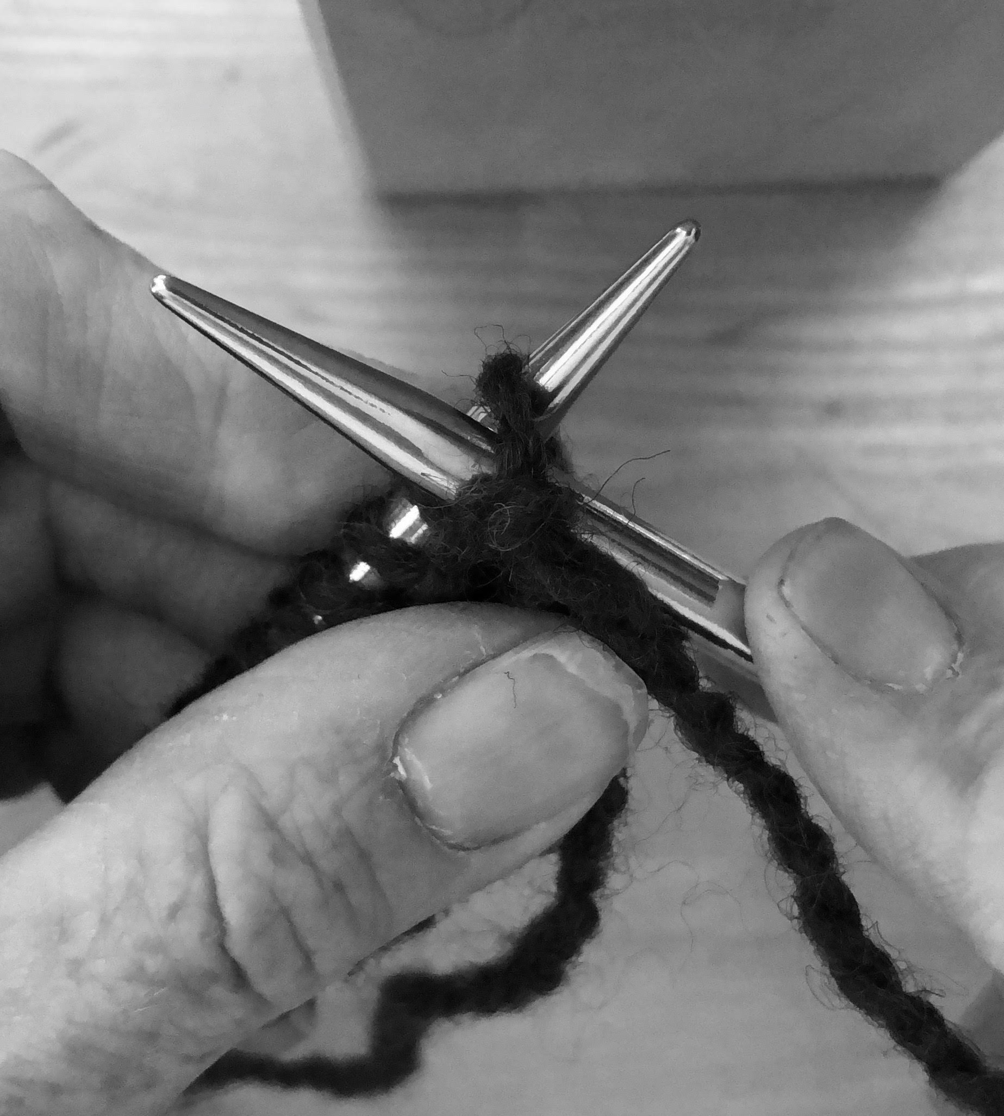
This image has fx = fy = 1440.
- how far away is the crossed knitting needle near (472,435) from the camera in this shot
Measure in cm. Number only.
= 9.9
